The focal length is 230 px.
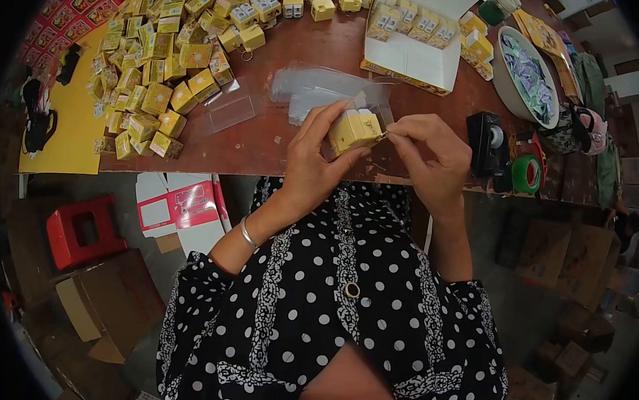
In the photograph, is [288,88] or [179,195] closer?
[288,88]

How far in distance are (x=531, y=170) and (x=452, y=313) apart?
527 mm

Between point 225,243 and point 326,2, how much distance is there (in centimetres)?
51.4

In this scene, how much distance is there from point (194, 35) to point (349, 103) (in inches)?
13.31

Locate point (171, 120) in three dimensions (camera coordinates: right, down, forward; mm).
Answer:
(-281, -147, 340)

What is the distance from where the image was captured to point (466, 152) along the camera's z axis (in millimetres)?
183

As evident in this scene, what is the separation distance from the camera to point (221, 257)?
1.058ft

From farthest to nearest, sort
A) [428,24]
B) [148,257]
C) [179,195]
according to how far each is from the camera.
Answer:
1. [148,257]
2. [179,195]
3. [428,24]

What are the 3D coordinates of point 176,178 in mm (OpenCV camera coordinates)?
(-585, -85, 787)

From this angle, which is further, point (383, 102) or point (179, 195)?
point (179, 195)

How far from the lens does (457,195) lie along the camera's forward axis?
0.22 m

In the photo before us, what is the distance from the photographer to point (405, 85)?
41.1 cm

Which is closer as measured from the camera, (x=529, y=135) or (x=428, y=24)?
(x=428, y=24)

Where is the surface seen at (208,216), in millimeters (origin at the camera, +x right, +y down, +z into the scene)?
(-430, 64, 797)

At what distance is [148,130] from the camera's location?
31.1 centimetres

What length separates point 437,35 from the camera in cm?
36.0

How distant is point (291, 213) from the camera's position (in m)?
0.28

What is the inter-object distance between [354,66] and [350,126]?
23.5cm

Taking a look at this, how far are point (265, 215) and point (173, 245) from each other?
0.81 meters

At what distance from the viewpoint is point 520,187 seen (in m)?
0.44

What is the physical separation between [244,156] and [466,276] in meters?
0.45

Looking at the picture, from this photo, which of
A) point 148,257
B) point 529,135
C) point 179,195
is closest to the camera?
point 529,135

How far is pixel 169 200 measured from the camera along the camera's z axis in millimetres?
778
